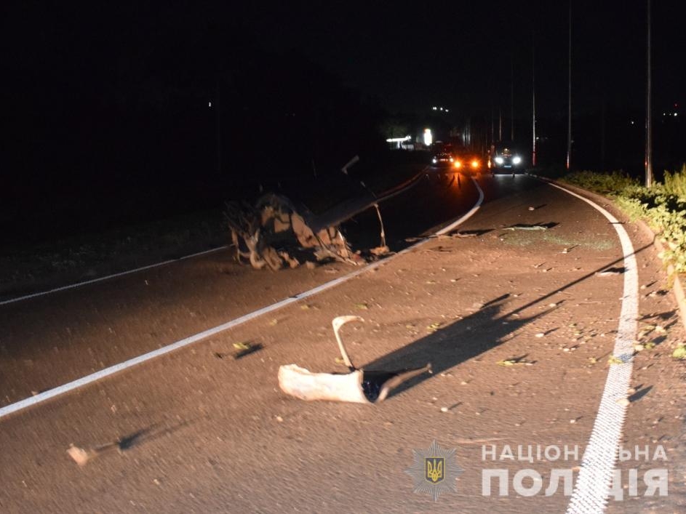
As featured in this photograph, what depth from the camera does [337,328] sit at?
704cm

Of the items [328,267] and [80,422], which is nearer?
[80,422]

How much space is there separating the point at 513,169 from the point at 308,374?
163 ft

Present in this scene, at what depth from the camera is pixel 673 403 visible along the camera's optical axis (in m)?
6.28

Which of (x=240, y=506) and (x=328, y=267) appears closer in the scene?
(x=240, y=506)

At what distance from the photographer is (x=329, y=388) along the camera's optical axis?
6.63 m

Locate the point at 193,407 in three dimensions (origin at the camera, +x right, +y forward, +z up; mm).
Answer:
(-1198, 6588, -1203)

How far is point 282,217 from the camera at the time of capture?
1375 centimetres

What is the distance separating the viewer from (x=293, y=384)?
6.79m

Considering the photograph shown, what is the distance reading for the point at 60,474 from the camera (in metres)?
5.37

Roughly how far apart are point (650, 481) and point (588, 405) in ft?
4.48

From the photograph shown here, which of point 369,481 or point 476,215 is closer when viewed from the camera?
point 369,481

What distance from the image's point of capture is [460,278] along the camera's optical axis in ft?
40.5

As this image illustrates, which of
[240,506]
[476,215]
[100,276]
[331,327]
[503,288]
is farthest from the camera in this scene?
[476,215]

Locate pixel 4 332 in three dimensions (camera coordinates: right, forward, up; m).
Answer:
(-3.92, 9.54, -0.88)

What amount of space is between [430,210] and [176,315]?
51.9ft

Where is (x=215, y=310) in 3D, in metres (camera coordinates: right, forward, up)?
(-1.60, 10.35, -0.68)

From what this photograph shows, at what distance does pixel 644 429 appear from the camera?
5.78 m

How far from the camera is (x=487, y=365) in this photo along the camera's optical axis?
7523mm

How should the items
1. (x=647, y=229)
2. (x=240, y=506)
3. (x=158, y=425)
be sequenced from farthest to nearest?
(x=647, y=229) → (x=158, y=425) → (x=240, y=506)

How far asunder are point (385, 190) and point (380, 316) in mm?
28261

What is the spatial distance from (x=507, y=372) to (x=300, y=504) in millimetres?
3043

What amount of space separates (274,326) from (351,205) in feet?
17.2
